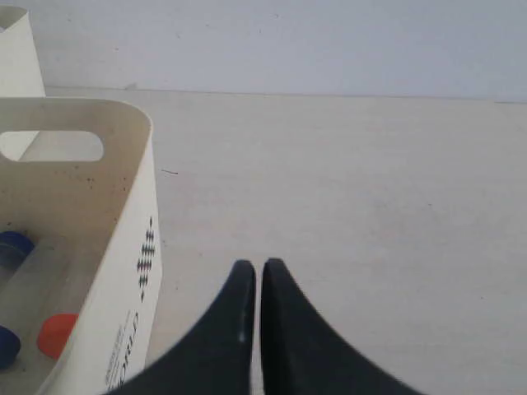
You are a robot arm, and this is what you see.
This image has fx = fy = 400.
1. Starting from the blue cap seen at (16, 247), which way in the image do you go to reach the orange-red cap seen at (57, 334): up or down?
Down
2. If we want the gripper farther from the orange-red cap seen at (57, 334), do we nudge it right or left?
Right
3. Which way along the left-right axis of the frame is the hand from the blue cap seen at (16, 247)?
Right
